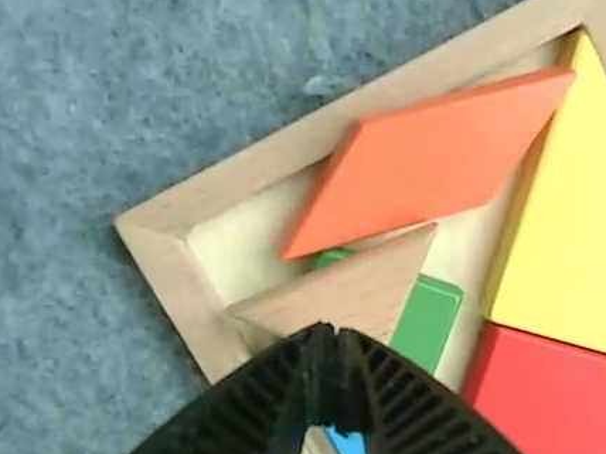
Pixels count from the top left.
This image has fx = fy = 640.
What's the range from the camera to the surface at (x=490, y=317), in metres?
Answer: about 0.143 metres
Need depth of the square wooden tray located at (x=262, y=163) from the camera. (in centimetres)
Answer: about 13.9 centimetres
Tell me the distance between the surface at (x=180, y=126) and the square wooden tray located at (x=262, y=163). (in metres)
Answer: about 0.022 metres
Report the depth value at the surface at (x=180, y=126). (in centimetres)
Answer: about 14.7 centimetres
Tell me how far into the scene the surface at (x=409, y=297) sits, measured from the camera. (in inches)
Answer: about 5.6 inches
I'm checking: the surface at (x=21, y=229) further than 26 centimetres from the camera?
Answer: no
